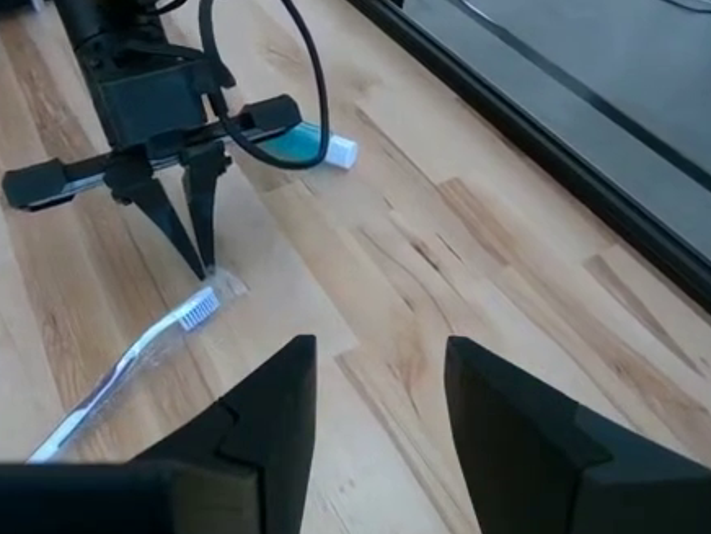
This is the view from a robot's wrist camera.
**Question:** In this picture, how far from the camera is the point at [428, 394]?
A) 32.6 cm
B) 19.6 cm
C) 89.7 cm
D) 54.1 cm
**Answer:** A) 32.6 cm

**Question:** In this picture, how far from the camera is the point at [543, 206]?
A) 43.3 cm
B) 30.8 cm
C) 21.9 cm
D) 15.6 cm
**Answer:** A) 43.3 cm

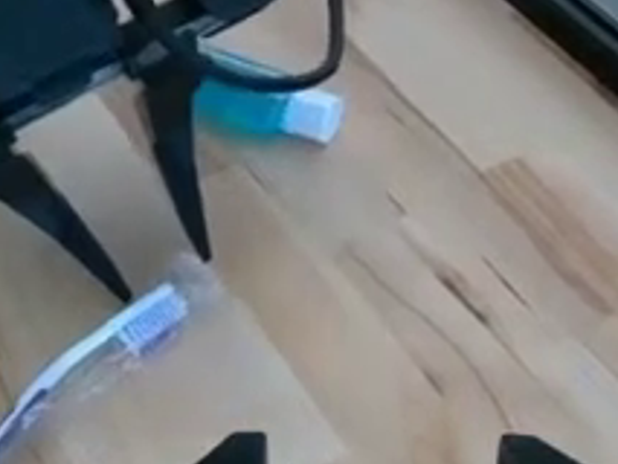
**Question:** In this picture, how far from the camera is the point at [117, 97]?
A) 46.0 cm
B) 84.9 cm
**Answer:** A) 46.0 cm

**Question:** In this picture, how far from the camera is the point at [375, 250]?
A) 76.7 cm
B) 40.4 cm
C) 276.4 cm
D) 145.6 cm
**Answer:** B) 40.4 cm

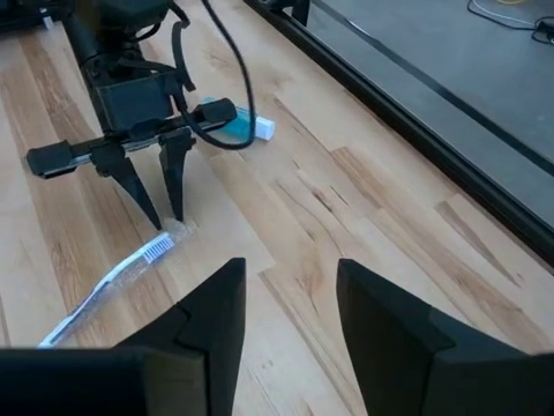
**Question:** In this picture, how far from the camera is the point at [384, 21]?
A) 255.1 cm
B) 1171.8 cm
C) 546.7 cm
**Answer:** A) 255.1 cm

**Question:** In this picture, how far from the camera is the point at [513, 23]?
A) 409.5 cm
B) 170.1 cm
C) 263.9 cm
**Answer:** C) 263.9 cm

